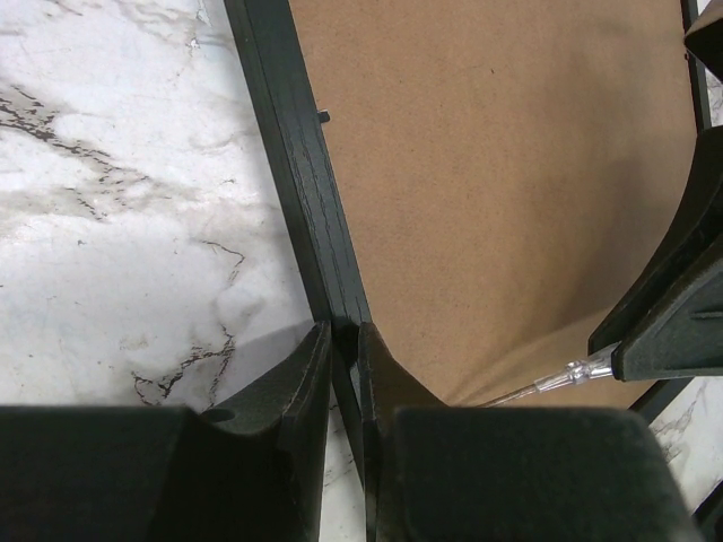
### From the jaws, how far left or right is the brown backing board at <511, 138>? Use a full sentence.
Taken left-right from the claw, the brown backing board at <511, 138> is located 2.9 in to the right.

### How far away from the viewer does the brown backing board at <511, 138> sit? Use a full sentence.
The picture puts the brown backing board at <511, 138> at a depth of 7.9 in.

